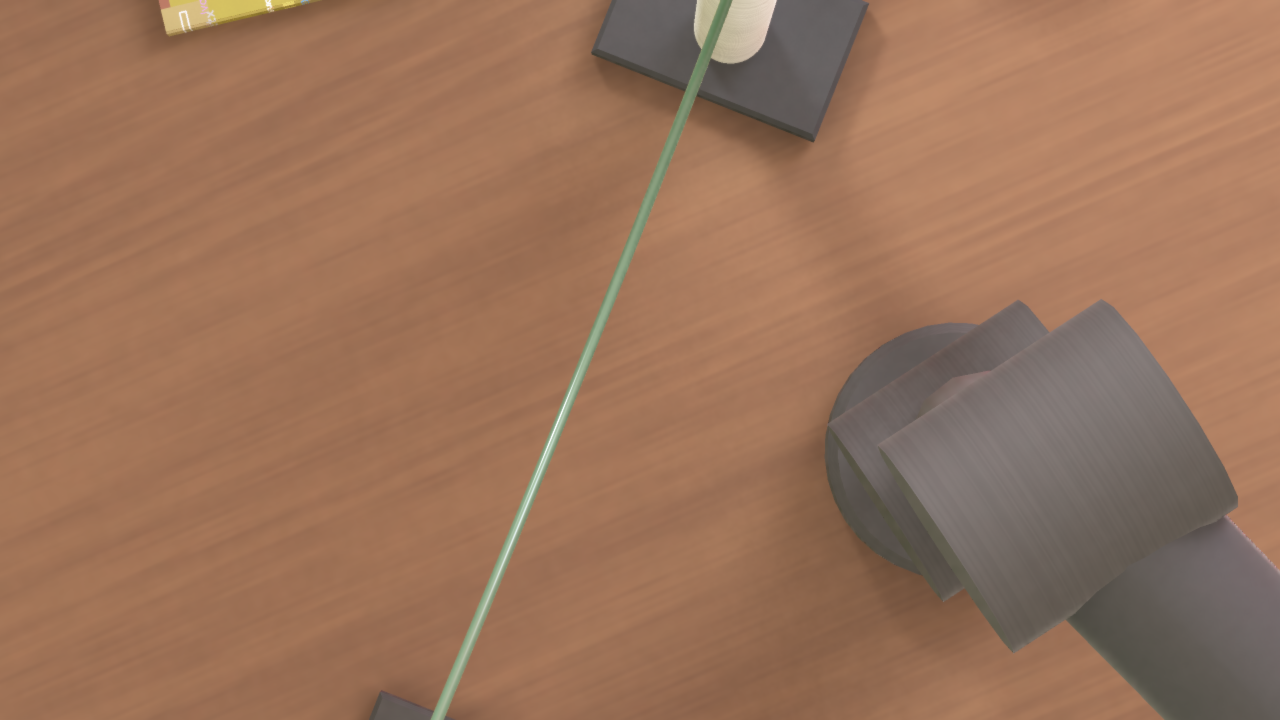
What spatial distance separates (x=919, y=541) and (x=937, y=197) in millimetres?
237

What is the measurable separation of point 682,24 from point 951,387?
0.881ft

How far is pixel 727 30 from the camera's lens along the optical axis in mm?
1649

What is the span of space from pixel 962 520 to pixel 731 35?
1.176 feet

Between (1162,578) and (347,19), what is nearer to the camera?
(1162,578)

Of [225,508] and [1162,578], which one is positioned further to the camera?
[225,508]

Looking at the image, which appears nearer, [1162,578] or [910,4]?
[1162,578]

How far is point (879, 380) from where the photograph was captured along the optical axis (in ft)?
5.765

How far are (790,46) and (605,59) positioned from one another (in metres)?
0.076

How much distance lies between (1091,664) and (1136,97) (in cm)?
23.1

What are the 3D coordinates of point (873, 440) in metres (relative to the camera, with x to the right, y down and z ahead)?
(0.085, 0.029, 1.605)

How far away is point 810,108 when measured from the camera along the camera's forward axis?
5.838 feet

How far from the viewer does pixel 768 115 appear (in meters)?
1.779

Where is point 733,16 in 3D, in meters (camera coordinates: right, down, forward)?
(0.034, -0.124, 1.594)

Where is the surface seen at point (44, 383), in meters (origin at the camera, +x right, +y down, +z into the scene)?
(-0.242, 0.010, 1.792)

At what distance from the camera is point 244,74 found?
1795mm

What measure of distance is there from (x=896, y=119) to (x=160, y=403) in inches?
12.61

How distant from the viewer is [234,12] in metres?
1.785

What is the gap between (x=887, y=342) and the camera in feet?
5.779

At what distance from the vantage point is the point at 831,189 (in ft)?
5.885

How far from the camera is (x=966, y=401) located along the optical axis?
54.33 inches
